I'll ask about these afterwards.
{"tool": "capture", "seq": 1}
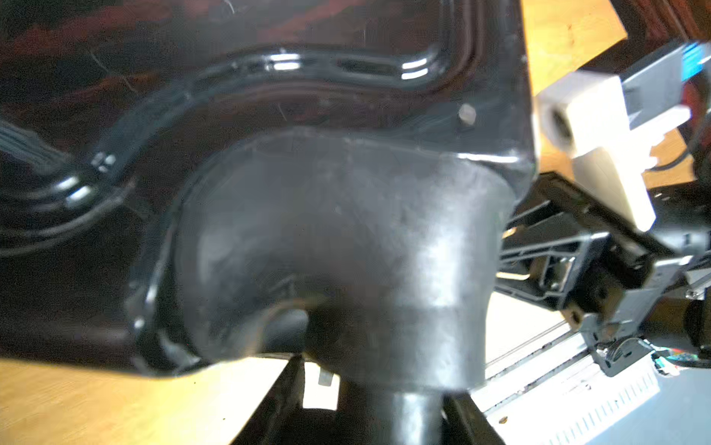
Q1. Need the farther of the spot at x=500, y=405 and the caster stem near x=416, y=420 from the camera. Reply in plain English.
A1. Looks like the spot at x=500, y=405.

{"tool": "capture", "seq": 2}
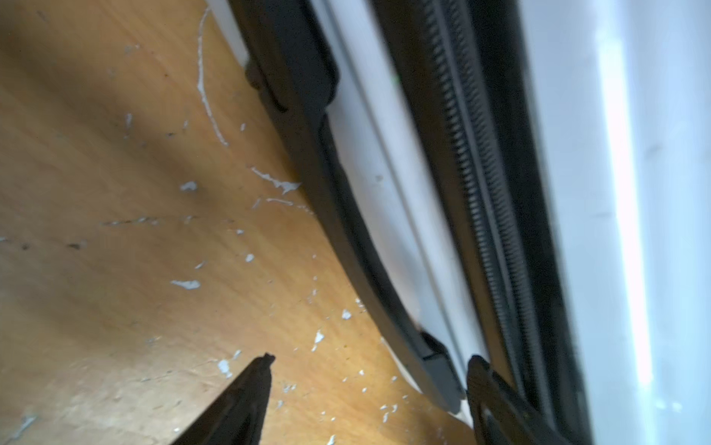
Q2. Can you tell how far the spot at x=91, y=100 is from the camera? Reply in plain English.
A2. Estimated at 104mm.

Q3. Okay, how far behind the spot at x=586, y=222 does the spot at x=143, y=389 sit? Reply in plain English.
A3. About 45mm further away.

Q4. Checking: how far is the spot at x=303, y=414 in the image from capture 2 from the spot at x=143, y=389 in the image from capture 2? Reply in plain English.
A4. Roughly 100mm in a straight line.

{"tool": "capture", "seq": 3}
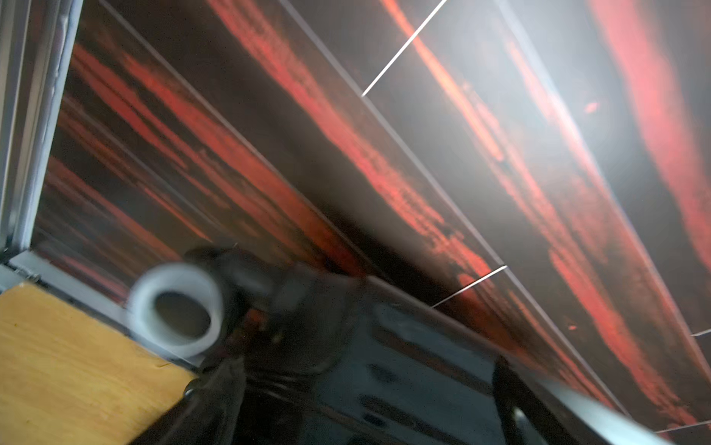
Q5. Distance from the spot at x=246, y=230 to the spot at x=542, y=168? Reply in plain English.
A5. About 327mm apart.

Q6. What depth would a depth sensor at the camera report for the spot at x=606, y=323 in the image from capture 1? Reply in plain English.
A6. Depth: 158mm.

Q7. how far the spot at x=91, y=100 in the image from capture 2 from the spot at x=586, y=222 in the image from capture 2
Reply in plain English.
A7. Roughly 187mm.

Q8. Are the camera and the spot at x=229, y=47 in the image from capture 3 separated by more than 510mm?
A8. No.

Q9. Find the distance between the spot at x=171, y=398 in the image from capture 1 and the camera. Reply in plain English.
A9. Maybe 274mm.

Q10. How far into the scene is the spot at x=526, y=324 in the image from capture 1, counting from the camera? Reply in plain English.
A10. Roughly 351mm.

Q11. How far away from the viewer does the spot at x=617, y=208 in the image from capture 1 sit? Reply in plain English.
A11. About 146mm from the camera.

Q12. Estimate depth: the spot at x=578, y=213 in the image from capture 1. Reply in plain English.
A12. 167mm or so.

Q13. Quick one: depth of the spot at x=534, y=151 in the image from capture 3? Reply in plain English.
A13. Close to 233mm.

